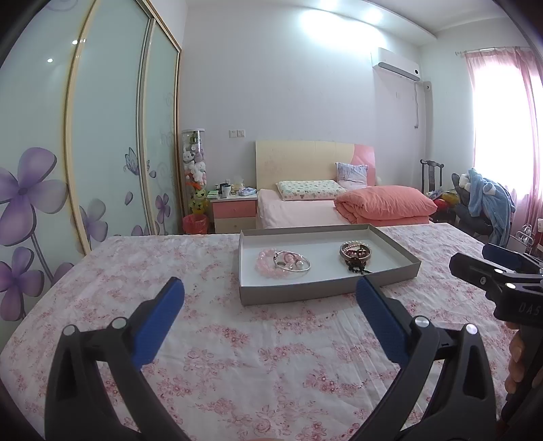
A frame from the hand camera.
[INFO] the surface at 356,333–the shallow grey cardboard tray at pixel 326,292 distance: 3 inches
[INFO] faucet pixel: no faucet visible
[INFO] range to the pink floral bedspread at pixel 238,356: 8 inches
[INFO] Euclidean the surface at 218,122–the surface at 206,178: 26 inches
